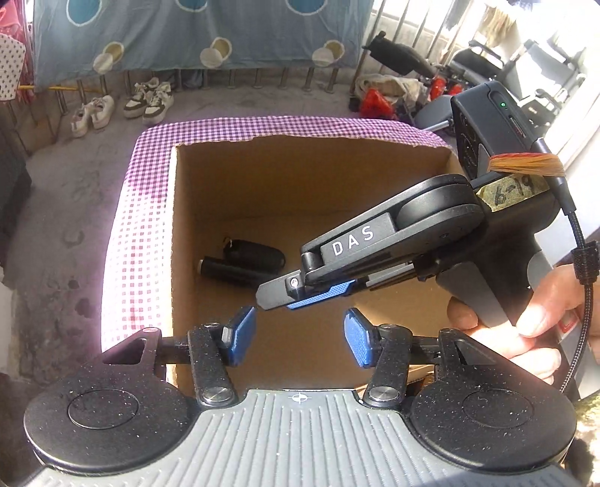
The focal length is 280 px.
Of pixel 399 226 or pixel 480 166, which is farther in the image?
pixel 480 166

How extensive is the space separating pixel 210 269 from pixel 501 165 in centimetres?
24.3

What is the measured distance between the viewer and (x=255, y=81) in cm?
128.9

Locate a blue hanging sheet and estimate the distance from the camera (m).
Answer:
[195,33], 0.939 m

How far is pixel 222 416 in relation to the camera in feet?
0.174

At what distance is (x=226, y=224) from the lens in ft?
0.986

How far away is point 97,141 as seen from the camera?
3.071ft

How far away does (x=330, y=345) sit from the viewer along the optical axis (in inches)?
9.96

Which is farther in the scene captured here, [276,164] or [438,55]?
[438,55]

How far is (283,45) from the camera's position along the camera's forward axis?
43.83 inches

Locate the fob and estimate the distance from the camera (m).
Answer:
[255,255], 0.275 m

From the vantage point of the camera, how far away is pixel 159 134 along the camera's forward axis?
1.198 ft

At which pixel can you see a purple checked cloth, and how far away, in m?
[138, 224], 0.283 m

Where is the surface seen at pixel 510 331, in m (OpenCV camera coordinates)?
(0.109, 0.044, 0.112)

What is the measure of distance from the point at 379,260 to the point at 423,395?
0.234 ft

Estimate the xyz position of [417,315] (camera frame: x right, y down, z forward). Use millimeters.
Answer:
(128, 75, 285)

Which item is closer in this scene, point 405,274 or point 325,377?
point 405,274

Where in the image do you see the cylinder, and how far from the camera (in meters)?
(228, 270), 0.260 meters

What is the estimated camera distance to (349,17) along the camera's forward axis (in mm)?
1019

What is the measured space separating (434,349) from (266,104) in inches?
54.68

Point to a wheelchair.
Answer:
(517, 75)

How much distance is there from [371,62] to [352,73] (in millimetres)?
131
